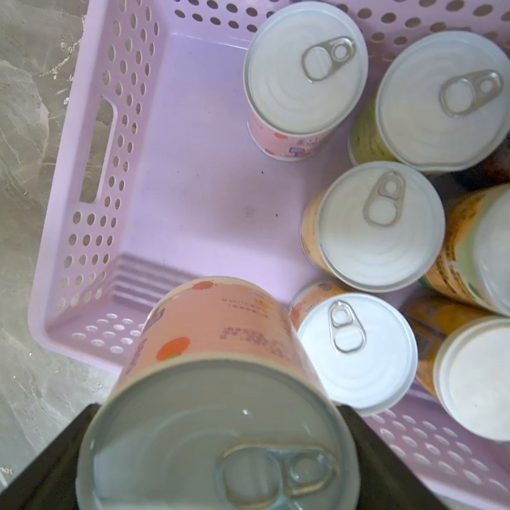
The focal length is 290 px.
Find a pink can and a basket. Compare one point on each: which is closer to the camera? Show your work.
Pink can: pixel (305, 60), depth ≈ 18.4 cm
Basket: pixel (195, 208), depth ≈ 25.8 cm
Compare the depths: 18.4 < 25.8
Closer to the camera: pink can
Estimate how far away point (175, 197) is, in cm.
26.0
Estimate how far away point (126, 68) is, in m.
0.213
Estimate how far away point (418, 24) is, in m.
0.179
